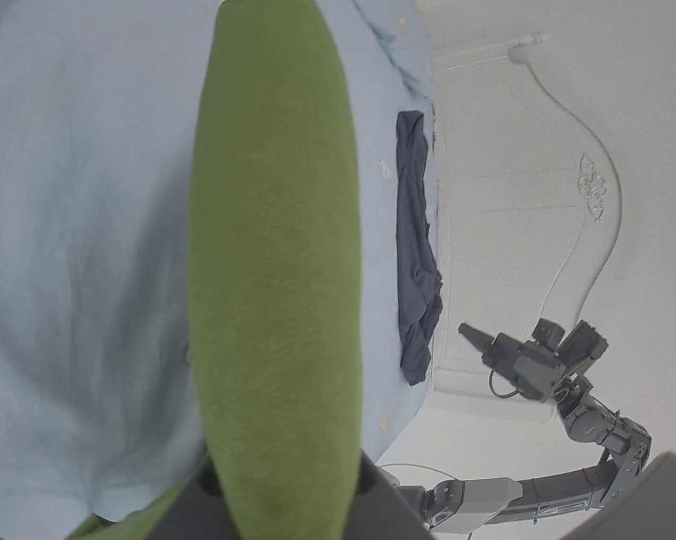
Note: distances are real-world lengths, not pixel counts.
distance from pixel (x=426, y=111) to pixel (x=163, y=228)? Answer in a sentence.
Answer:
The 3D distance between pixel (x=426, y=111) and pixel (x=163, y=228) comes to 102.5 centimeters.
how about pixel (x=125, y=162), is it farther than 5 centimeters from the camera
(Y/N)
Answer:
Y
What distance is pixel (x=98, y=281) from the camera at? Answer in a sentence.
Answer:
Relative to the camera, pixel (x=98, y=281) sits at a depth of 11.0 centimeters.
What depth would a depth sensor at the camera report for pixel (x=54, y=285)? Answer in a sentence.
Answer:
The camera sees pixel (x=54, y=285) at a depth of 8.9 centimeters.
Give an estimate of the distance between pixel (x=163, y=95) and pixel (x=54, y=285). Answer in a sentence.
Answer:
A string stretched from pixel (x=163, y=95) to pixel (x=54, y=285) would measure 13.1 centimeters.
